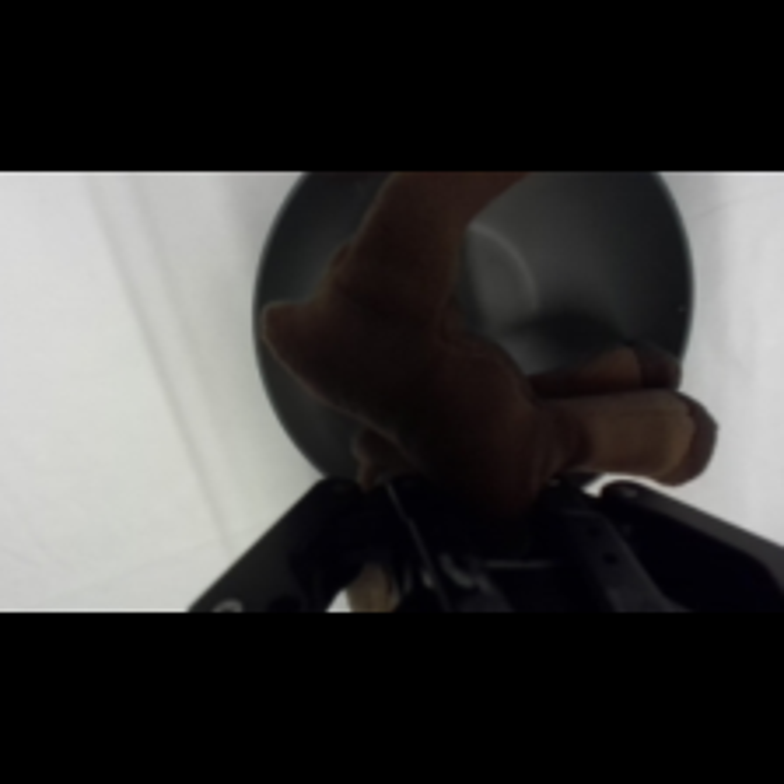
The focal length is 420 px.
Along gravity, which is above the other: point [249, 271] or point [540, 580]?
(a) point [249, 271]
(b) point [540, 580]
(b) point [540, 580]
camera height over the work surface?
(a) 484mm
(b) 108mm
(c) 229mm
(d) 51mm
(c) 229mm
